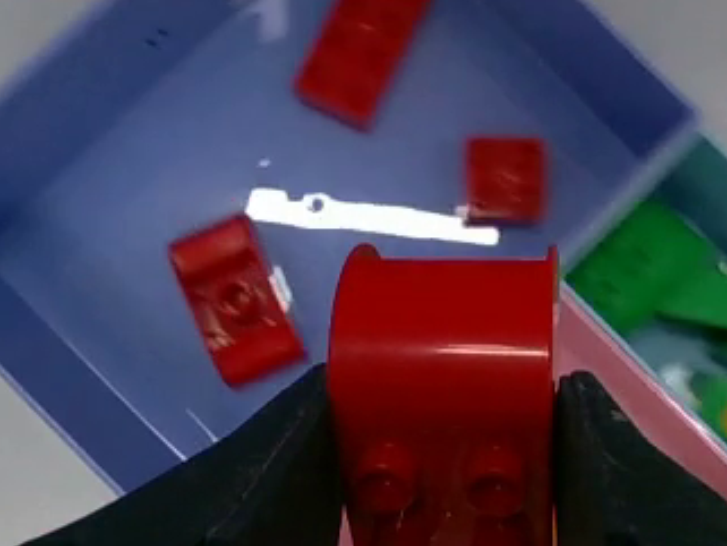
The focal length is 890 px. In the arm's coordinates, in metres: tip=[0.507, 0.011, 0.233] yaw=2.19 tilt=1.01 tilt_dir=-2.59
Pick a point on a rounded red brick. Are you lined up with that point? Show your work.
Rounded red brick: pixel (440, 343)
Where the gripper would land if lowered straight down: (443, 388)
Offset right in the image ~ -0.003 m
Offset up in the image ~ 0.006 m
Image right, in the arm's axes = (cos(yaw), sin(yaw)) = (cos(2.19), sin(2.19)) = (-0.580, 0.814)
Image up, in the arm's axes = (-sin(yaw), cos(yaw)) = (-0.814, -0.580)
Move = offset right * image right + offset up * image up = -0.003 * (-0.580, 0.814) + 0.006 * (-0.814, -0.580) = (-0.003, -0.006) m
Target = tip + move = (0.507, 0.011) + (-0.003, -0.006) = (0.504, 0.005) m
Length of the move = sqrt((-0.003)**2 + (-0.006)**2) = 0.007 m
Lined up (within 0.02 m)? 0.007 < 0.02, so yes
